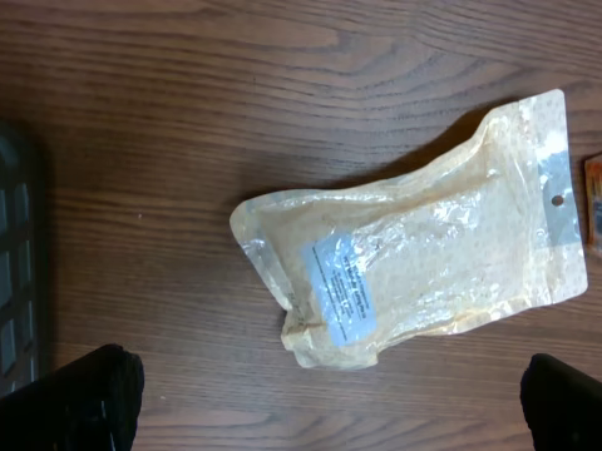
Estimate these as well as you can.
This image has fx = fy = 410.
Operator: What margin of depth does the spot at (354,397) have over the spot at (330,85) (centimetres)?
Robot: about 5.6 cm
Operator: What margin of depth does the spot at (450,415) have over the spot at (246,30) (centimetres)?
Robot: about 7.6 cm
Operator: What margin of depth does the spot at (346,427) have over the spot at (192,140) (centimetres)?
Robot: about 5.9 cm
